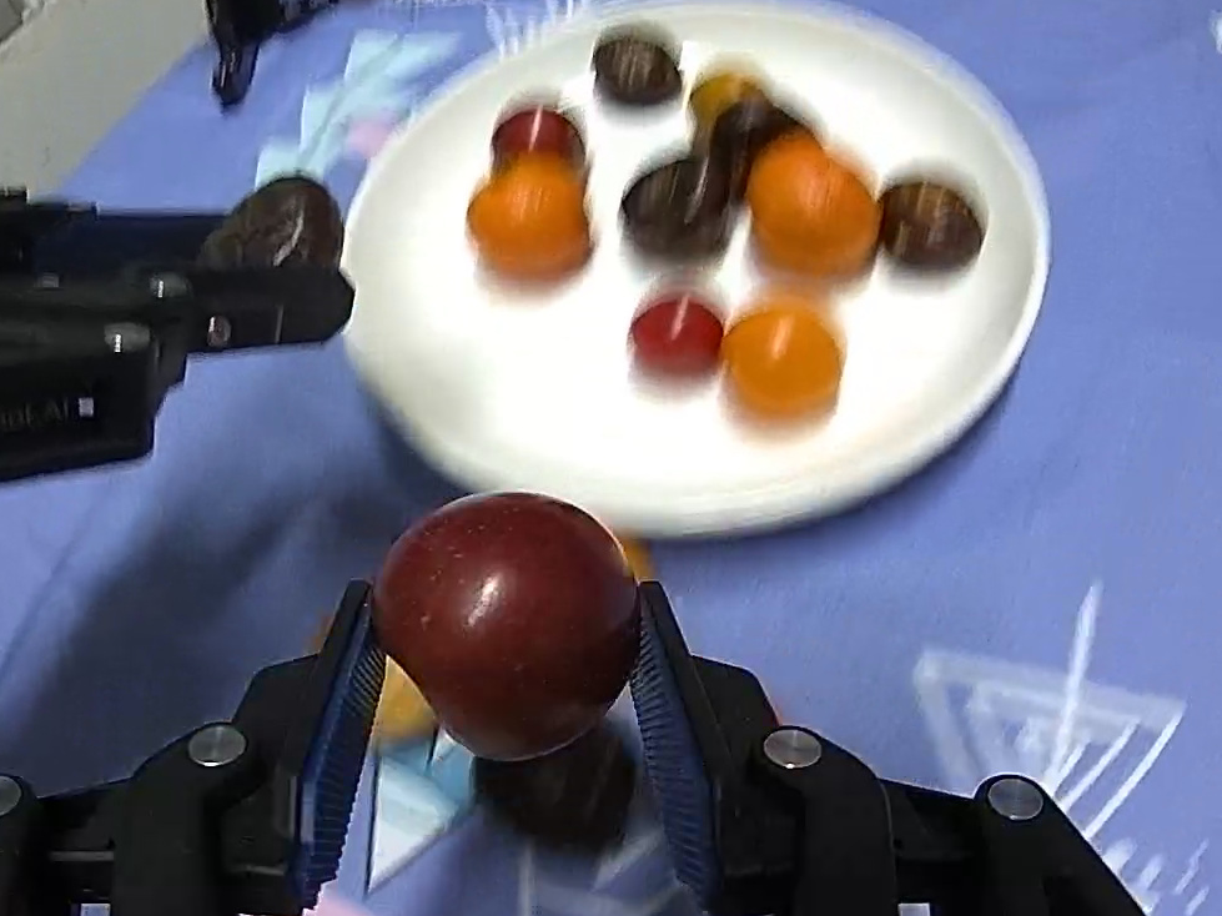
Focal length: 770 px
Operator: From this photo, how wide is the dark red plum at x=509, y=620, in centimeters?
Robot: I'd estimate 3.5 cm.
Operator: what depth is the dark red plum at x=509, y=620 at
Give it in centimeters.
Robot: That's 9.9 cm.
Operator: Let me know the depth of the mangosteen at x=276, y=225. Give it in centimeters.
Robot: Looks like 16.3 cm.
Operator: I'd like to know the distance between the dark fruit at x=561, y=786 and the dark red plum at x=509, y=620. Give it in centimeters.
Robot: That's roughly 10.1 cm.
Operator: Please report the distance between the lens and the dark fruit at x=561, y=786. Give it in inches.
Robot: I'd say 6.9 in.
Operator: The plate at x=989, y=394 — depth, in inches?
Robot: Depth: 7.0 in.
